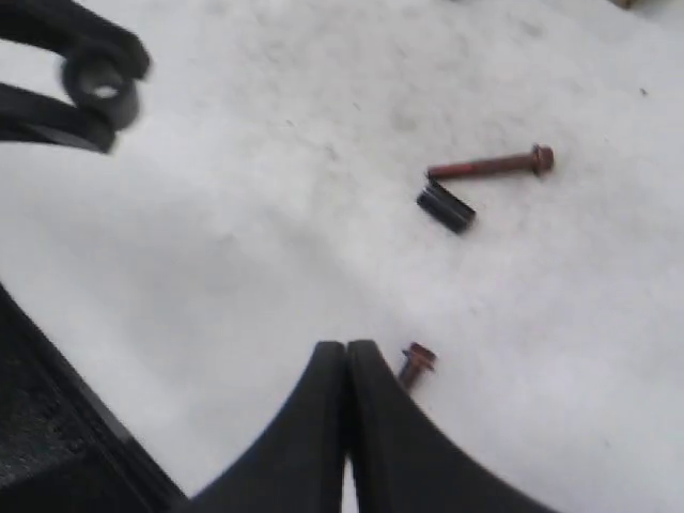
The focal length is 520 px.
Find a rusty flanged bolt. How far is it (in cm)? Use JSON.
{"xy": [421, 358], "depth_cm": 29.9}
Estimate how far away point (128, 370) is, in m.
0.318
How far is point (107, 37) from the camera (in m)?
0.139
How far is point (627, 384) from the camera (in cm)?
29.4
